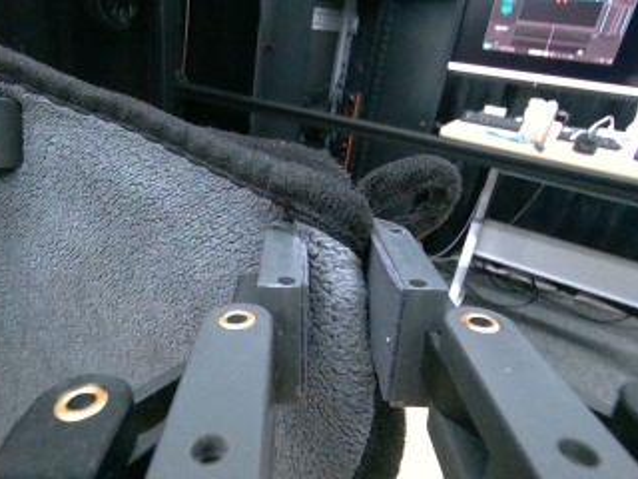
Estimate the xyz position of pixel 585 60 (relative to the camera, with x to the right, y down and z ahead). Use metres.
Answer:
(0.816, -0.548, 1.362)

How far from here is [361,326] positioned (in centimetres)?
9.2

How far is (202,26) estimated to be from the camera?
1303mm

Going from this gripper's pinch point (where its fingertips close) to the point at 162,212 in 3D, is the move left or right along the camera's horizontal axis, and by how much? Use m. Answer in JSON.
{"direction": "left", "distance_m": 0.046}

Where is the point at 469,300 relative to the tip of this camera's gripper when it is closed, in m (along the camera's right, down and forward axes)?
(0.621, 0.248, 1.723)

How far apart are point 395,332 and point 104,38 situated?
119.3 cm

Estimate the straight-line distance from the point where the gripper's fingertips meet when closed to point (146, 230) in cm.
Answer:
5.3

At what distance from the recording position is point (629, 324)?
1.809 metres

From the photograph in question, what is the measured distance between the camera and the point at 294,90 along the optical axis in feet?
5.677

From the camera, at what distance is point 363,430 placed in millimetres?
84

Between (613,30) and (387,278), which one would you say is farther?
(613,30)

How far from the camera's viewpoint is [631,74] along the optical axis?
1326 millimetres

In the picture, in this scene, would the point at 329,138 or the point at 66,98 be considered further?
the point at 329,138

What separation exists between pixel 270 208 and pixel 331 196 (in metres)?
0.017

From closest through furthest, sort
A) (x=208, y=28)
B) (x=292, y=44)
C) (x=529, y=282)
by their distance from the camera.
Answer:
(x=208, y=28)
(x=292, y=44)
(x=529, y=282)

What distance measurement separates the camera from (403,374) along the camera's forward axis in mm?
80

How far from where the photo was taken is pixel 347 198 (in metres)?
0.098

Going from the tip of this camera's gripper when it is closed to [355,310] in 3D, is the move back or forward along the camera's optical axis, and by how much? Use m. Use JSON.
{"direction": "back", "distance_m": 0.020}

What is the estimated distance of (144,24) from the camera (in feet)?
3.689

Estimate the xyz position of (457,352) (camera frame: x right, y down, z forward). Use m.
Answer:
(0.021, 0.017, 0.066)

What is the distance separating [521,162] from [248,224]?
1.062 m

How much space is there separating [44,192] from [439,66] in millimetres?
1536

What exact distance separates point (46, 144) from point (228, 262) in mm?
84

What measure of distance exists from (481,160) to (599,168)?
9.85 inches

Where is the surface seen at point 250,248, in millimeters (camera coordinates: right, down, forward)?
(-16, 2, 102)

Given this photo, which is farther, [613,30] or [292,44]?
[292,44]

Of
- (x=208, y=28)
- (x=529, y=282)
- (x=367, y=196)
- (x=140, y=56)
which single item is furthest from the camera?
(x=529, y=282)
